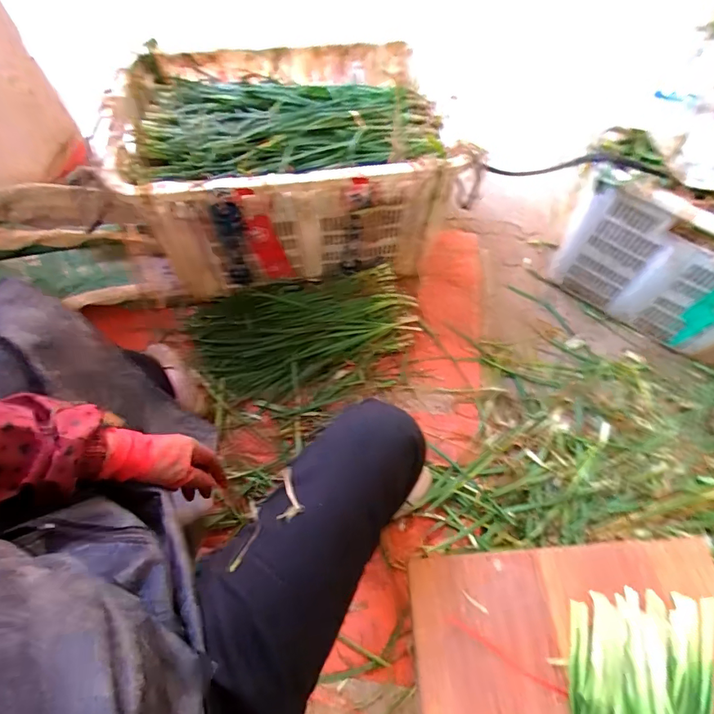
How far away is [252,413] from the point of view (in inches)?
35.12

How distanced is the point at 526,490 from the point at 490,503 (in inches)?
2.84

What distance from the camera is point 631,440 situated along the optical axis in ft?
2.742

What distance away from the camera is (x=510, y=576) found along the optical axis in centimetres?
50.8

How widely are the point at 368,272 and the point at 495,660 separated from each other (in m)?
0.747

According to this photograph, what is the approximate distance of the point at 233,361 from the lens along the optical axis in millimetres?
923

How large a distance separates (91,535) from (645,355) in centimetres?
108.5

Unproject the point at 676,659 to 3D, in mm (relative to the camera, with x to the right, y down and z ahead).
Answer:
(323, 307, 410)

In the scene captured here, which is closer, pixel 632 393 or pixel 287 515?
pixel 287 515

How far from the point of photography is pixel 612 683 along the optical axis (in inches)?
16.72

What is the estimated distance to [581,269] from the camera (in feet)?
3.159

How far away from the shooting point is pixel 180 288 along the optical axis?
0.991 meters

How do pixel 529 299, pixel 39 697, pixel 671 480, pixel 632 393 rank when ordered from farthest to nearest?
pixel 529 299
pixel 632 393
pixel 671 480
pixel 39 697

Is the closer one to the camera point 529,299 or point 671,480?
point 671,480

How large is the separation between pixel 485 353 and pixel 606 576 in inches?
20.98

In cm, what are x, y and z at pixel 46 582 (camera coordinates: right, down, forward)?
(-20.0, 14.6, 27.2)

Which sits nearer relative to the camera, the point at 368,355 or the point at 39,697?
the point at 39,697

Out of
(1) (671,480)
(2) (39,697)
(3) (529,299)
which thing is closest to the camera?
(2) (39,697)

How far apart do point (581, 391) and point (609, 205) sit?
37.7cm

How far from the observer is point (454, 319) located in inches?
39.62

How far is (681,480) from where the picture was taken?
0.742 metres

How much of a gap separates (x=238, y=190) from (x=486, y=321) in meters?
0.618

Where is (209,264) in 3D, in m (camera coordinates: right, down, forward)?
(-0.310, -0.193, 0.904)
